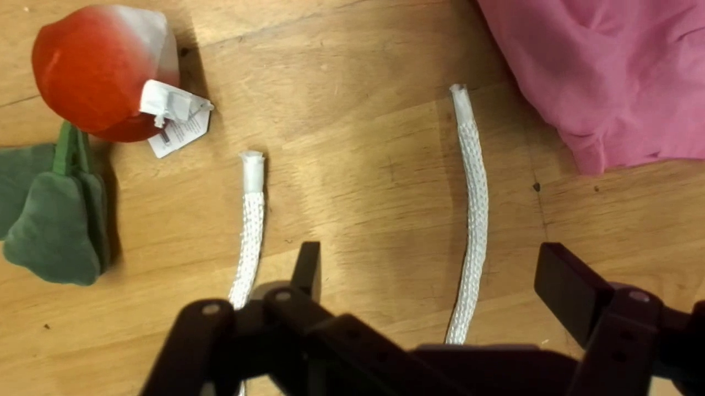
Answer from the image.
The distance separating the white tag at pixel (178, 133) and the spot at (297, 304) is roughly 0.22 m.
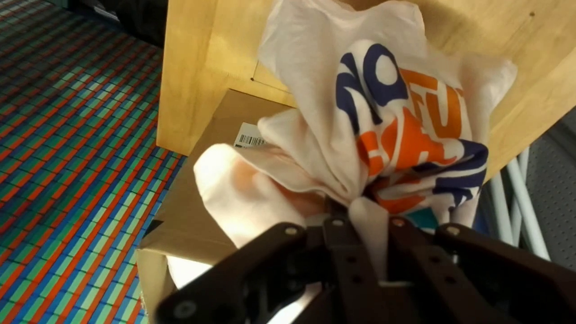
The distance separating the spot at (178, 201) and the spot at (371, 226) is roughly 0.27 m.
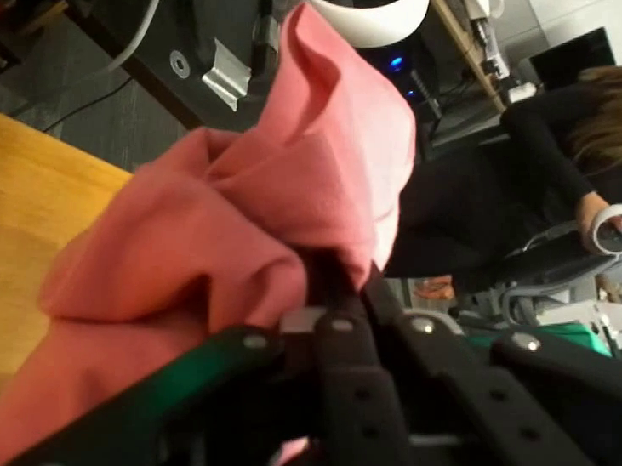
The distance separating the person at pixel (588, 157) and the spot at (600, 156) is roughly 0.02 m.
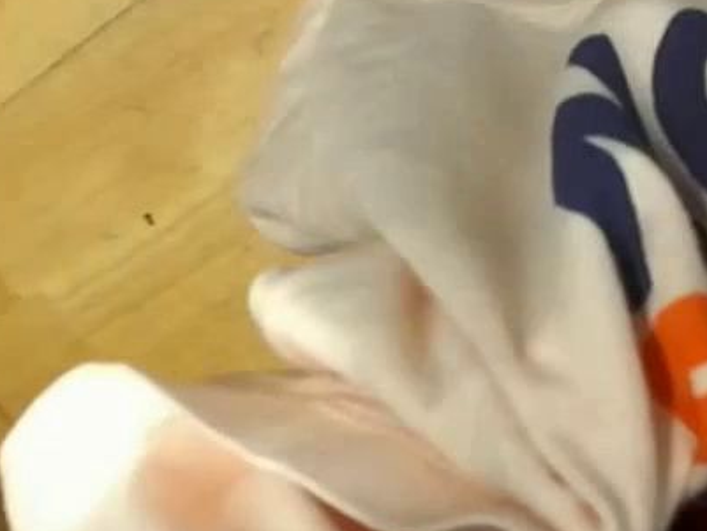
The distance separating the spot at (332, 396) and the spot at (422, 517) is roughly 0.02 m.
